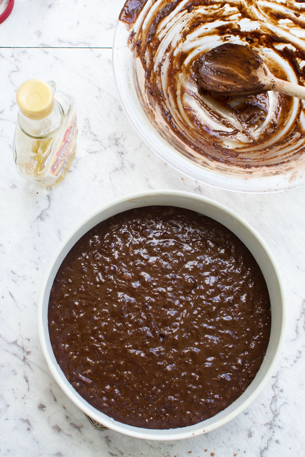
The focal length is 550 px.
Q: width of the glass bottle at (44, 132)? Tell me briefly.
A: Around 6.0 cm, I'd say.
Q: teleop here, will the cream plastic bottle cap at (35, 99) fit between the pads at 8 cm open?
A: yes
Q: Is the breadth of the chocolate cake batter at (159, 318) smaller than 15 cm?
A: no
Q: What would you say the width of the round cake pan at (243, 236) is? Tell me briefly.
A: Around 23.9 cm across.
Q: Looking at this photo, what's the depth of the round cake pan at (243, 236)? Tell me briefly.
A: Roughly 54.7 cm from the viewpoint.
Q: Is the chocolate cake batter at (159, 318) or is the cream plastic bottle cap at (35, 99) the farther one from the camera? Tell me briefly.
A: The chocolate cake batter, I'd say.
